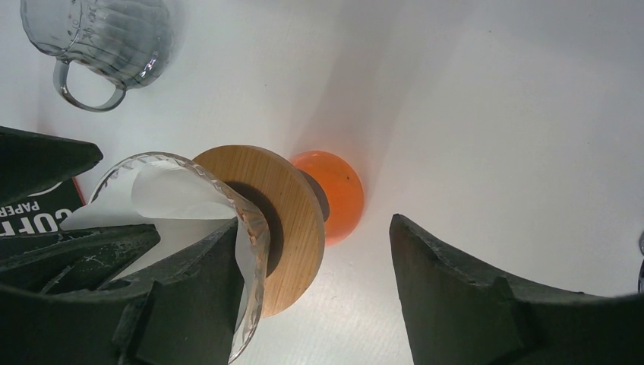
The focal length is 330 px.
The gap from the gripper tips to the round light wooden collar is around 55 millimeters.
